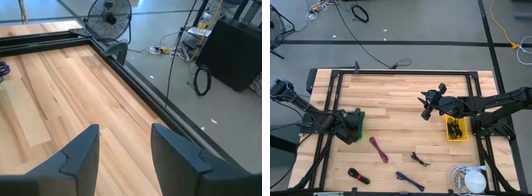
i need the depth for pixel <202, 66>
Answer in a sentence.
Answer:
The distance between the lens and pixel <202, 66> is 2.14m.
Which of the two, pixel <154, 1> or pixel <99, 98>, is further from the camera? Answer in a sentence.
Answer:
In terms of distance to the camera, between pixel <154, 1> and pixel <99, 98> the larger belongs to pixel <154, 1>.
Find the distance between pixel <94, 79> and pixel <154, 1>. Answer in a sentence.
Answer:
The estimated distance from pixel <154, 1> to pixel <94, 79> is 4.15m.
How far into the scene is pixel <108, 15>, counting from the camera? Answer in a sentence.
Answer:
Relative to the camera, pixel <108, 15> sits at a depth of 2.26m.
